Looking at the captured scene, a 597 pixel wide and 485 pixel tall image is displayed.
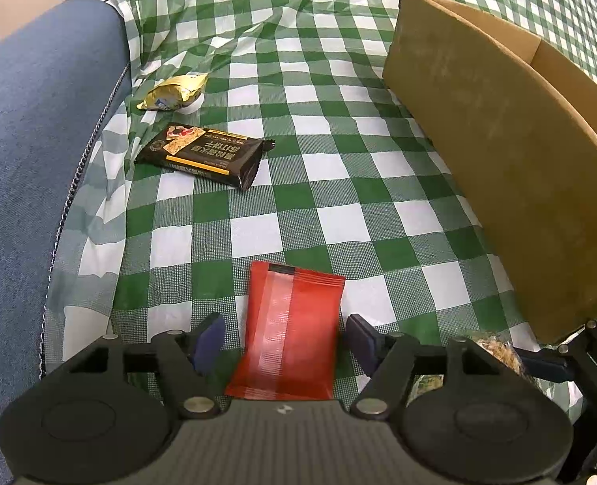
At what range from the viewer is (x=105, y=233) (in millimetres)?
170

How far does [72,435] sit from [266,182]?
20.3 centimetres

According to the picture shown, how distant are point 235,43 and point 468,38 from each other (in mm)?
279

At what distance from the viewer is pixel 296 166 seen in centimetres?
23.0

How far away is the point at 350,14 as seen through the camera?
346 mm

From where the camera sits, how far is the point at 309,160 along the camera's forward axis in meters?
0.23

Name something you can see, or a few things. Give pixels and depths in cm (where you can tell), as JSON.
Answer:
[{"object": "dark biscuit packet", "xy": [204, 154], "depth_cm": 21.1}, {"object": "gold foil packet", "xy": [175, 93], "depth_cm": 22.6}, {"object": "green-and-white checked cloth", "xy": [335, 174], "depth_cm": 22.7}, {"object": "blue upholstered seat", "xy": [39, 143]}, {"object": "red packet", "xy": [291, 332], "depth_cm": 14.5}]

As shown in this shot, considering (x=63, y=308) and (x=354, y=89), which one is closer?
(x=63, y=308)

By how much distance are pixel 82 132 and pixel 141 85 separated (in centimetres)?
13.7

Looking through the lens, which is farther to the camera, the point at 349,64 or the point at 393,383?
the point at 349,64

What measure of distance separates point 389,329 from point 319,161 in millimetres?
142

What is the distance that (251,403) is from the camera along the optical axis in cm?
6.0

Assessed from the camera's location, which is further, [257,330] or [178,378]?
[257,330]

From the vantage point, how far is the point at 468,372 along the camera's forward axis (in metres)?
0.07

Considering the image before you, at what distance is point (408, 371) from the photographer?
7.4 centimetres

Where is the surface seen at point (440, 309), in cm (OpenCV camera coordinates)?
(9.3, 4.3, 17.2)

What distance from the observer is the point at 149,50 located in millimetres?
310

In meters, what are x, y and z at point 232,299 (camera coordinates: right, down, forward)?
(-0.039, 0.034, 0.169)
